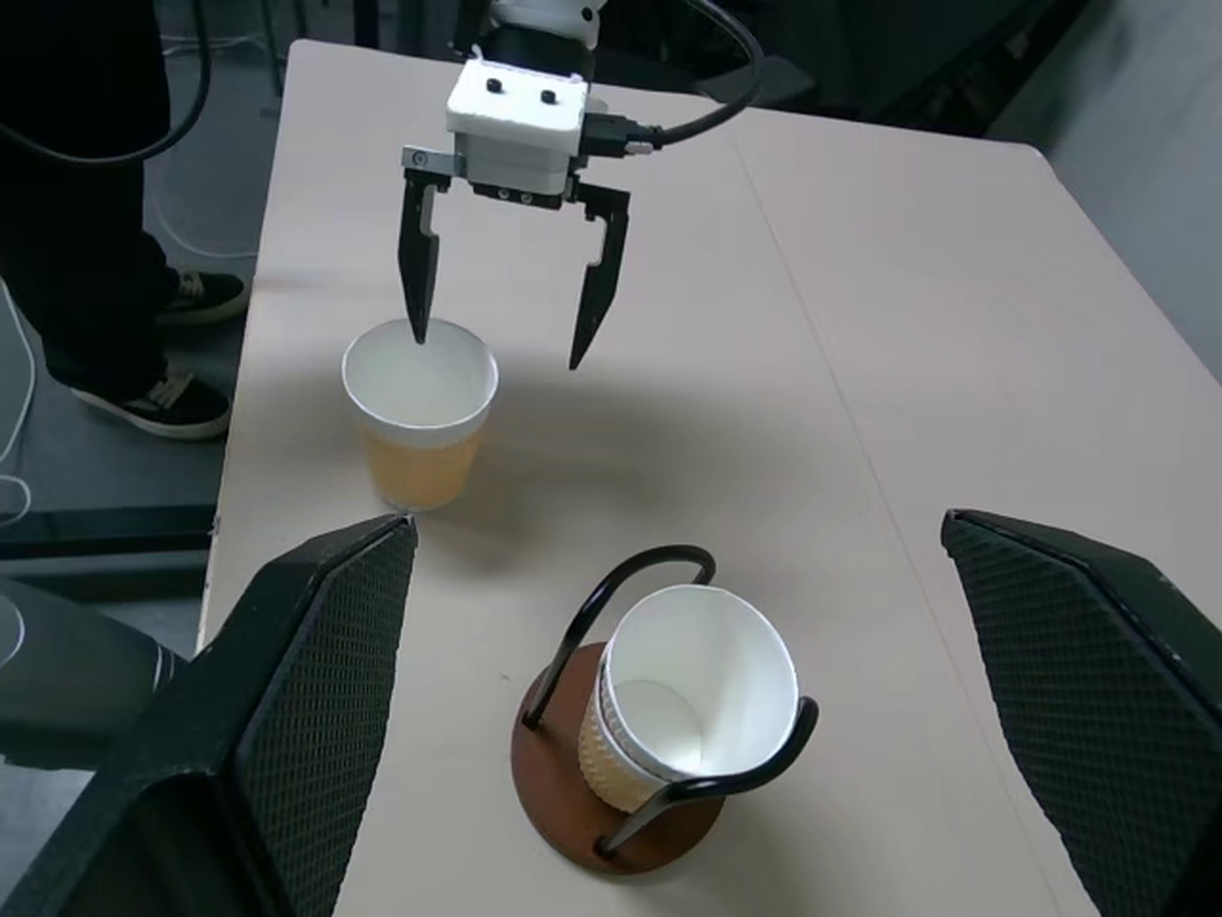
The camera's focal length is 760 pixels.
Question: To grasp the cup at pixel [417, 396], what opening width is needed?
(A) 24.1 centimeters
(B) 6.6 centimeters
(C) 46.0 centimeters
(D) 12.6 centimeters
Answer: B

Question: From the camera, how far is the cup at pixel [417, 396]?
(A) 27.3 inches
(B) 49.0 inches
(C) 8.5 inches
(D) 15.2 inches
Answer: D

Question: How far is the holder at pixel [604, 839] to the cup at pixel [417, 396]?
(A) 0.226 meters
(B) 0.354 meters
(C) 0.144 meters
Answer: A

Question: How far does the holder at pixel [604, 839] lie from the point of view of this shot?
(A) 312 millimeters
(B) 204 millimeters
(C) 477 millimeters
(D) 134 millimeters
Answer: A

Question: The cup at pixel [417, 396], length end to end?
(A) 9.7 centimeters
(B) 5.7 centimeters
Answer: A

